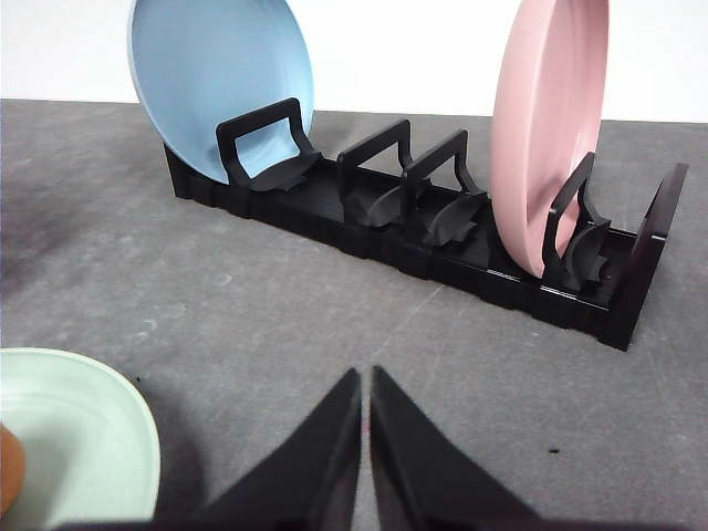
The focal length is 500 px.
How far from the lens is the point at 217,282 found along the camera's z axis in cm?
36.2

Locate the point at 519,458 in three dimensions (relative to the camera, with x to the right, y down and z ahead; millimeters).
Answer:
(75, 93, 241)

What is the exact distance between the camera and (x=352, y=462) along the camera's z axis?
3.83 inches

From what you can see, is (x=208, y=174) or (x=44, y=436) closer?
(x=44, y=436)

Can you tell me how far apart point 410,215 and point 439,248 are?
4.0cm

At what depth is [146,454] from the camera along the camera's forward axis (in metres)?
0.22

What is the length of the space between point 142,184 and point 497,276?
366 millimetres

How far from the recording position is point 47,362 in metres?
0.26

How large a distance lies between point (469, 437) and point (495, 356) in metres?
0.06

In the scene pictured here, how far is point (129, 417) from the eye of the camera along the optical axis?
0.24m

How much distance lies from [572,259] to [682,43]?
1.475 ft

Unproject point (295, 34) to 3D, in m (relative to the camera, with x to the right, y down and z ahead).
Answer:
(-0.068, -0.230, 0.503)

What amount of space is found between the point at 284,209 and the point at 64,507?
0.847 feet

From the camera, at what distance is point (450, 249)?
1.265 ft

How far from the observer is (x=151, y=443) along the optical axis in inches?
8.52

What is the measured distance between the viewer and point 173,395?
0.27 metres

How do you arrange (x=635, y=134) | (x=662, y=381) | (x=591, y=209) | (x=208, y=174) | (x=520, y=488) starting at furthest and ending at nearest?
(x=635, y=134)
(x=208, y=174)
(x=591, y=209)
(x=662, y=381)
(x=520, y=488)

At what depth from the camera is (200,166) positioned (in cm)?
42.8

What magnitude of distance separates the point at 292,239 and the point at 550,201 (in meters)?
0.21

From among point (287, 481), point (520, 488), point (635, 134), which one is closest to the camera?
point (287, 481)

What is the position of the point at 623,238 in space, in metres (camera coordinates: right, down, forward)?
(0.198, -0.020, 0.383)

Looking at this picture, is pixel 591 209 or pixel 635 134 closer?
pixel 591 209

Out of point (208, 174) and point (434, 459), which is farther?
point (208, 174)
